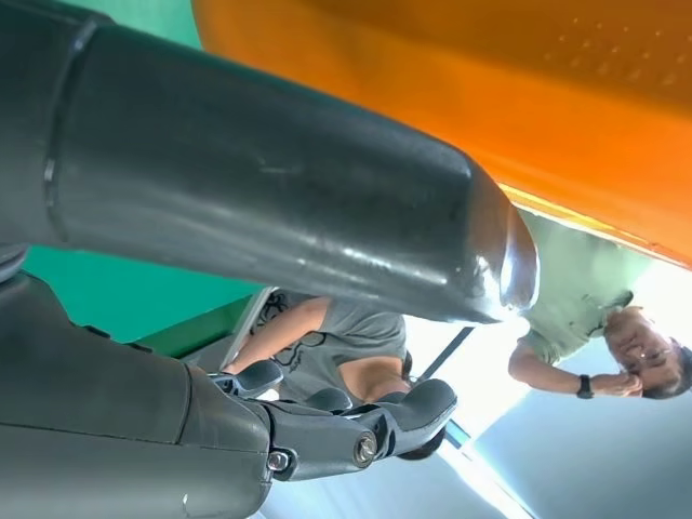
Prompt: Where along the depth axis is the surface at (336, 370), counting from the camera? Use a full sentence.
Response: The range from the camera to the surface at (336, 370) is 102.6 cm.

Prompt: Guess how far the surface at (311, 311) is from the lens. Use a full sentence.
Response: The distance between the lens and the surface at (311, 311) is 96.0 cm.

Prompt: Camera-to-surface at (298, 375) range? Use a full sentence.
Response: In this image, the depth of the surface at (298, 375) is roughly 106.1 cm.

Prompt: dist the surface at (311, 311) to the surface at (295, 390)? Use a full sentence.
Response: The estimated distance from the surface at (295, 390) to the surface at (311, 311) is 23.2 cm.

Prompt: I need to know: is the surface at (295, 390) over 40 cm from the camera?
Response: yes

Prompt: How far is the surface at (383, 386) from where the picture was taken? Use a full sentence.
Response: Seen from the camera, the surface at (383, 386) lies at a depth of 97.0 cm.

Prompt: At what distance from the camera does the surface at (355, 359) appear? Use a full sentence.
Response: Along the camera's viewing axis, the surface at (355, 359) is 101.1 cm out.

